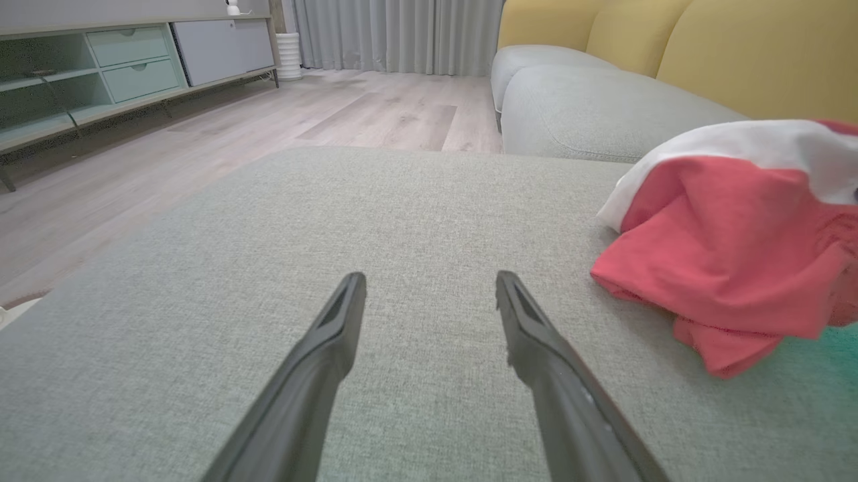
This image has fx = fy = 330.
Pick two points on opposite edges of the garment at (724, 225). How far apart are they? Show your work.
True size ≈ 12.6 cm
Edges: (724, 124), (724, 377)
Size in the image = 377 - 124 = 253 px
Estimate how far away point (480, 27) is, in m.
3.09
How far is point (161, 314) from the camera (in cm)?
19.2
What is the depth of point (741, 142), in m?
0.15
